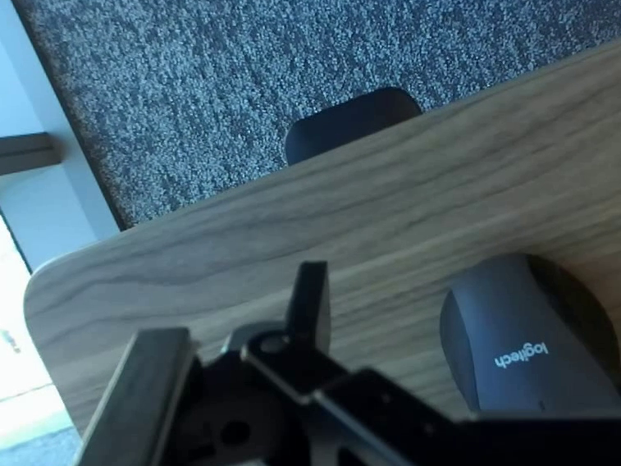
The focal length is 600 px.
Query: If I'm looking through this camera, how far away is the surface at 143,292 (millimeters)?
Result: 304 millimeters or so.
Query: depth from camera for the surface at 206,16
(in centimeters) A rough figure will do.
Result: Around 101 centimeters.
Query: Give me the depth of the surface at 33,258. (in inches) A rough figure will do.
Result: The depth is 47 inches.
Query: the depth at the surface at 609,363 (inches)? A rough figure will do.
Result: It's 9 inches away.
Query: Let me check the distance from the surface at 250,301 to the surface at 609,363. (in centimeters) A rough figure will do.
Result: That's roughly 16 centimeters.
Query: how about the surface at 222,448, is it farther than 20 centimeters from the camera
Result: No
